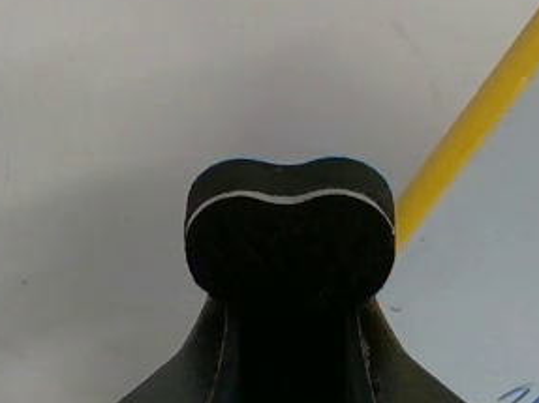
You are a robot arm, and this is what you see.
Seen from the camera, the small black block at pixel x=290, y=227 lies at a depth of 129 millimetres.
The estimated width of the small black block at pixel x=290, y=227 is 37 millimetres.
